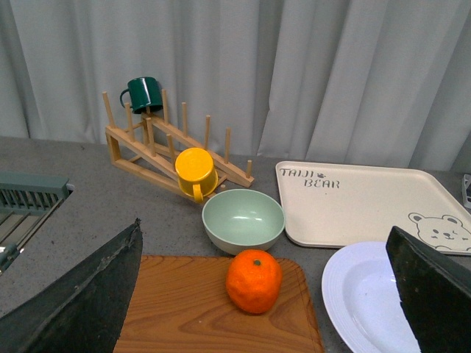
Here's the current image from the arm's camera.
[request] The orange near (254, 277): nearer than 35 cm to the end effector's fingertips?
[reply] Yes.
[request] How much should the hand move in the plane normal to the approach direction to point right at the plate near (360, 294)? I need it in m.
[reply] The gripper should go 0.172 m to the right and 0.286 m down.
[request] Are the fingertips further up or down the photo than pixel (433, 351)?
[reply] The fingertips are further up in the photo.
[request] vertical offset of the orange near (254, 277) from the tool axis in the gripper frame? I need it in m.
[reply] Go 0.211 m down.
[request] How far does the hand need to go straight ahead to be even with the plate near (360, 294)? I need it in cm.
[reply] Roughly 20.4 cm.
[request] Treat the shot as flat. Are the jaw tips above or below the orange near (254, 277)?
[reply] In the shot, the jaw tips are above the orange near (254, 277).
